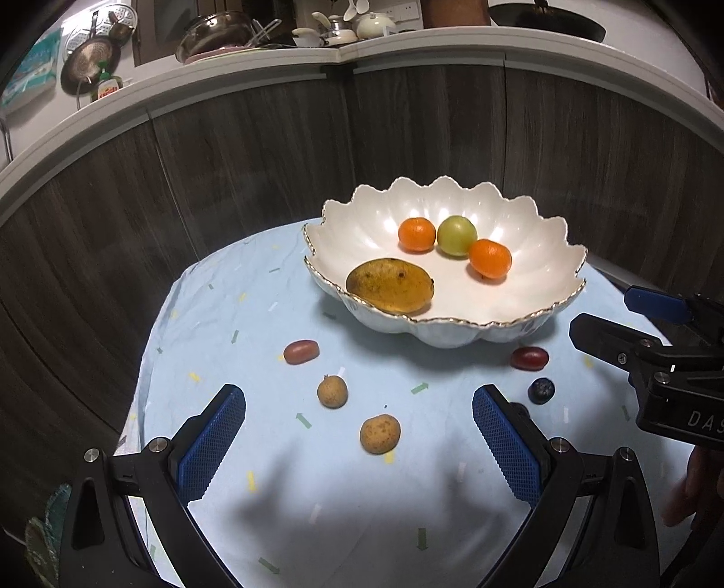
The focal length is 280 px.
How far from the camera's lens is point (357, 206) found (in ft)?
1.099

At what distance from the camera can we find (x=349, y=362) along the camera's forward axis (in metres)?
0.228

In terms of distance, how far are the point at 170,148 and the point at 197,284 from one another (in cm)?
25.2

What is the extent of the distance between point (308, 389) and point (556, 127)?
1.696 feet

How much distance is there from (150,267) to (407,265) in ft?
1.454

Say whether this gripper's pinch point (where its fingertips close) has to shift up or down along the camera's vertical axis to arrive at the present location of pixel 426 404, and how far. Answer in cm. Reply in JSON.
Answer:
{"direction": "down", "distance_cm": 3.6}

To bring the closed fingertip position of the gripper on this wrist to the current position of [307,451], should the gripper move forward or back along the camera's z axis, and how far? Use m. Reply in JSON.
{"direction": "forward", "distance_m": 0.041}

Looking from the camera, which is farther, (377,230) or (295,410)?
(377,230)

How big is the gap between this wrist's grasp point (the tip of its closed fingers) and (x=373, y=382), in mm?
85

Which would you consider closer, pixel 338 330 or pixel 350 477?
pixel 350 477

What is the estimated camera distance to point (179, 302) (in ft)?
1.022

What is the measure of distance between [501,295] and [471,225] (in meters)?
0.089

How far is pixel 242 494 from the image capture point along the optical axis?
0.147 m

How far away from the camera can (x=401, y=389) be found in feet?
0.667

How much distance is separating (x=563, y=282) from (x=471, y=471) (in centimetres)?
18.3

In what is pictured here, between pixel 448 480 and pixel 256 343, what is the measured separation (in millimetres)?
202

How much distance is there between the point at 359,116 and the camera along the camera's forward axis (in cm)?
54.6

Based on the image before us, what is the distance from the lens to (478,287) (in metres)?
0.266

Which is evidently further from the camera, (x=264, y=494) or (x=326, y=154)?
(x=326, y=154)

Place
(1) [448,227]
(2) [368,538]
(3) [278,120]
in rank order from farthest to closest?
1. (3) [278,120]
2. (1) [448,227]
3. (2) [368,538]

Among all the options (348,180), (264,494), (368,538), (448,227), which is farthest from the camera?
(348,180)

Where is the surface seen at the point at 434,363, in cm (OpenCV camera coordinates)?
(6.1, 4.5, 21.7)

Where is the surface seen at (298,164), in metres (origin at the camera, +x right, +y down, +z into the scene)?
(-0.129, -0.312, 0.540)

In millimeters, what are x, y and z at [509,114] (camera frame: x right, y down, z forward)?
(260, -332, 338)

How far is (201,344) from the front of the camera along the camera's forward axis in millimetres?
254

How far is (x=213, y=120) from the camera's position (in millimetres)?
359

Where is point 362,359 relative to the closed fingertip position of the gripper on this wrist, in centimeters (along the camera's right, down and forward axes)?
(0.4, 0.8, 9.9)
